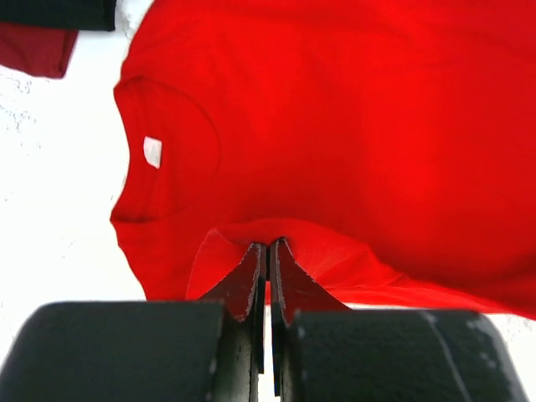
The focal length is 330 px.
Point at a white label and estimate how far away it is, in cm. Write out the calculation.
Position in the image: (152, 144)
Edge pixels: (151, 165), (153, 138)
Size in pixels = √((153 - 151)² + (165 - 138)²) = 27 px
True size ≈ 2.9 cm
Depth = focal length × true size / size in pixels = 330 × 2.9 / 27 = 35.4 cm
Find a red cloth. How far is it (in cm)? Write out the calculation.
Position in the image: (34, 50)
Edge pixels: (33, 76), (39, 27)
Size in pixels = √((39 - 33)² + (76 - 27)²) = 49 px
True size ≈ 4.6 cm
Depth = focal length × true size / size in pixels = 330 × 4.6 / 49 = 31.0 cm
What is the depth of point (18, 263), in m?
0.327
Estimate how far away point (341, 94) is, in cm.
35.5
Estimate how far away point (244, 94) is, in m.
0.347
